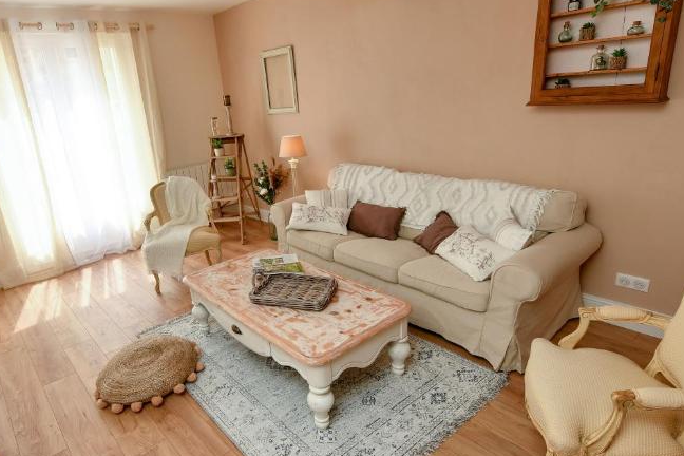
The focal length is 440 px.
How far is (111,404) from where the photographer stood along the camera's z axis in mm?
2169

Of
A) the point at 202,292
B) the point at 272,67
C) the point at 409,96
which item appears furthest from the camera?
the point at 272,67

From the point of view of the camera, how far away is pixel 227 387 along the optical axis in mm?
2339

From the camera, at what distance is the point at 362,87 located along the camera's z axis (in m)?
3.85

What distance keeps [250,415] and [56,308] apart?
2.22 metres

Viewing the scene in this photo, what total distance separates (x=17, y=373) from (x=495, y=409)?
2767 millimetres

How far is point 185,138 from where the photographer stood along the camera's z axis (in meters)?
4.93

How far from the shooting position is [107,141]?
422 centimetres

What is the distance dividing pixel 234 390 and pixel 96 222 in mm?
2887

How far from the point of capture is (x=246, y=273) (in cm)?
277

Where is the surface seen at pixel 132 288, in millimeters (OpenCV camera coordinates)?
(-1826, 528, 3634)

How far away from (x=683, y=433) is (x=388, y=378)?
121 cm

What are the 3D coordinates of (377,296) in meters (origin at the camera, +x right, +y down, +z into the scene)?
(0.17, 0.37, 2.43)

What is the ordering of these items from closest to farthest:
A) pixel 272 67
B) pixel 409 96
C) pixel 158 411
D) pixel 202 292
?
1. pixel 158 411
2. pixel 202 292
3. pixel 409 96
4. pixel 272 67

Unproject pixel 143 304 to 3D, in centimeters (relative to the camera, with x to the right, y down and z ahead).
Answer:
(-159, 61, 334)

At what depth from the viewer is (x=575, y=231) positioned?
275 centimetres

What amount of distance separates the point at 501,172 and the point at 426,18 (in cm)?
121

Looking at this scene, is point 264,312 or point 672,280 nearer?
point 264,312

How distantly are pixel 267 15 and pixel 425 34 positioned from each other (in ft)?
6.14

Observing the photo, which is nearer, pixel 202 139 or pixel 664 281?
pixel 664 281

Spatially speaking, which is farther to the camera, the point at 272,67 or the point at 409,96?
the point at 272,67

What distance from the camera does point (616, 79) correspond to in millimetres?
2593

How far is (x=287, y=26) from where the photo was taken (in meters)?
4.27
